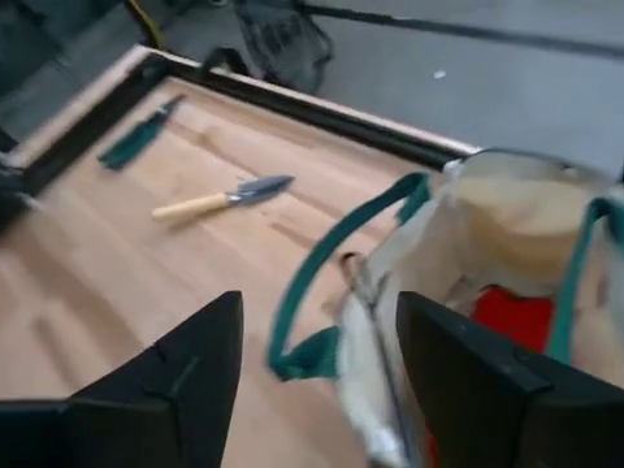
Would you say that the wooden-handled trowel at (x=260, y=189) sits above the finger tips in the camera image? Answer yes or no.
Yes.

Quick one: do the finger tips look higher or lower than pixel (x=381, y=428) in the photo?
Higher.

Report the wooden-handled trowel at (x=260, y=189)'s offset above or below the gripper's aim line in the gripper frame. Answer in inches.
Down by 2.8 inches.

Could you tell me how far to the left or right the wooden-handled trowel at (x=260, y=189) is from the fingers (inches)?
Left by 1.7 inches.

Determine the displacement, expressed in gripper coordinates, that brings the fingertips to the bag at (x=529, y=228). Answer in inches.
Right by 5.6 inches / down by 1.4 inches / forward by 6.2 inches.

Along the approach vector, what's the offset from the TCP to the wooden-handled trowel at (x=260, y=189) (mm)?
Approx. 389 millimeters.

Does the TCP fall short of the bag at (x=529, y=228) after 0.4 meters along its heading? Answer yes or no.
No.

